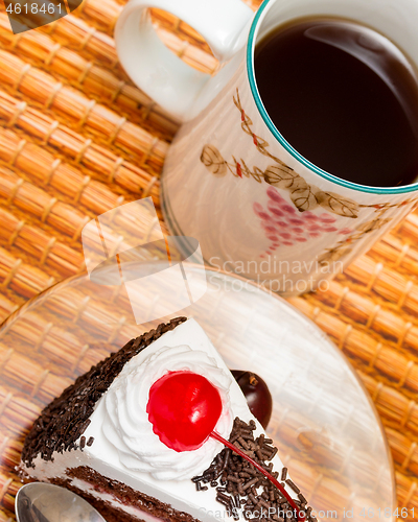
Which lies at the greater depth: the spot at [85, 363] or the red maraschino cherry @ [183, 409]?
The spot at [85, 363].
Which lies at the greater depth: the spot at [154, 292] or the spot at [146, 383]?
The spot at [154, 292].
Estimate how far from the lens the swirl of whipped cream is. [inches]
Approximately 9.3 inches.
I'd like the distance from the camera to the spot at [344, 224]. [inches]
Approximately 8.8 inches.
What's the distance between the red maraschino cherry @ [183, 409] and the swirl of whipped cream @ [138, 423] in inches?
Approximately 0.6 inches.
